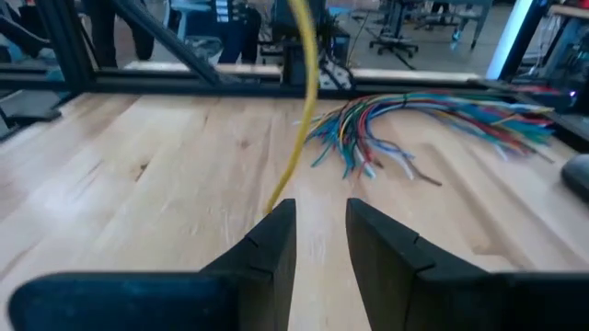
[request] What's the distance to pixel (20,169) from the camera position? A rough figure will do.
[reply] 30 centimetres
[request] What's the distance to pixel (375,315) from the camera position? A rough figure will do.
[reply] 8 centimetres
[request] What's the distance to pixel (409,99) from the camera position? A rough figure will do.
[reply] 46 centimetres
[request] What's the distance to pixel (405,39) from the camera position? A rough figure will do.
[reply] 375 centimetres
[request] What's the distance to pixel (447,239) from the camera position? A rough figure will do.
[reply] 25 centimetres
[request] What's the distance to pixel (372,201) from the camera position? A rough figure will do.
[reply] 28 centimetres
